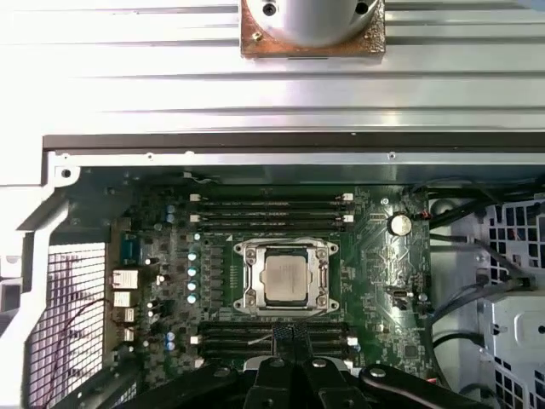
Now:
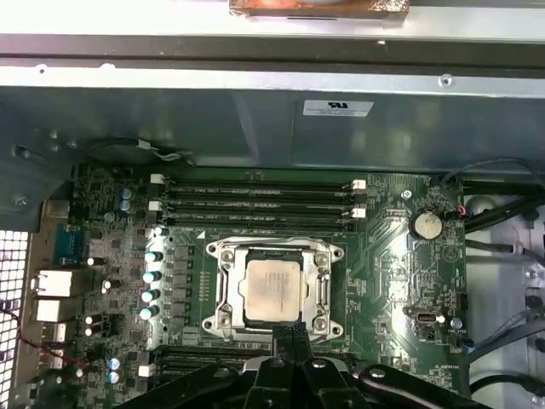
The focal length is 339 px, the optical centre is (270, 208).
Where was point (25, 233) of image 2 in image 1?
[103, 244]
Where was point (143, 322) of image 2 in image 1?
[189, 305]
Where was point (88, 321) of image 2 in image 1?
[150, 306]
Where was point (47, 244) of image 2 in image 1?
[115, 250]
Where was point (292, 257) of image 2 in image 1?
[299, 253]
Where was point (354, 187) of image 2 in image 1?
[344, 198]
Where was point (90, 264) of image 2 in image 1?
[147, 264]
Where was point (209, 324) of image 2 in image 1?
[238, 304]
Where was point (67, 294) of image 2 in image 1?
[136, 287]
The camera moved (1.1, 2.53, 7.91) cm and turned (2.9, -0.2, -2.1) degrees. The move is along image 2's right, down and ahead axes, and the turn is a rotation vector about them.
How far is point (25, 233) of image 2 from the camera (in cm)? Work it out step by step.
Same point in image 1: (103, 244)
Lens distortion: small
Corrected for the turn = (103, 244) rotated by (-2.9, 0.2, 2.1) degrees = (102, 255)
Disparity in x = 102 - 25 = 77 px
Pixels from centre = 102 - 270 = -168 px
Depth = (focal length * move right - pixels from centre * move ahead) / disparity = (339 * 1.1 - (-168) * 7.91) / 77 = (372.9 - (-1328.88)) / 77 = 1701.78 / 77 = 22.1 cm
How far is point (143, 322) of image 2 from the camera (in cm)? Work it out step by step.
Same point in image 1: (189, 305)
Lens distortion: small
Corrected for the turn = (189, 305) rotated by (-2.9, 0.2, 2.1) degrees = (185, 321)
Disparity in x = 185 - 143 = 42 px
Pixels from centre = 185 - 270 = -85 px
Depth = (focal length * move right - pixels from centre * move ahead) / disparity = (339 * 1.1 - (-85) * 7.91) / 42 = (372.9 - (-672.35)) / 42 = 1045.25 / 42 = 24.9 cm
